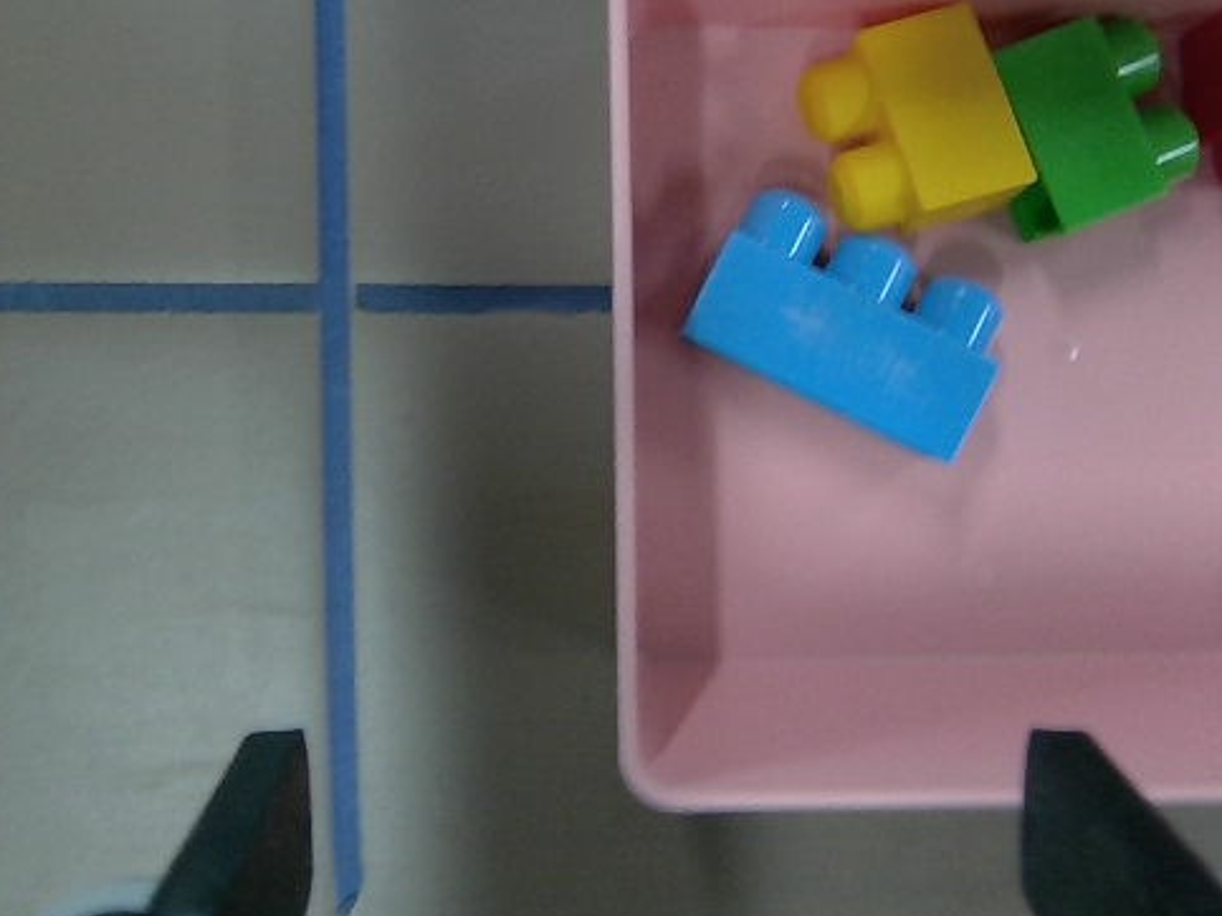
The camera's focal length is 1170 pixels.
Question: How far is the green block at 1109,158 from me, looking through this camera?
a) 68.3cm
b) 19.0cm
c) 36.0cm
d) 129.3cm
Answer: c) 36.0cm

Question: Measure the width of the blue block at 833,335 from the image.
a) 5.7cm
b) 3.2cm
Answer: a) 5.7cm

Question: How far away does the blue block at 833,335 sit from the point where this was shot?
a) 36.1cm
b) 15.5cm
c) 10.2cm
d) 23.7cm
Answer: a) 36.1cm

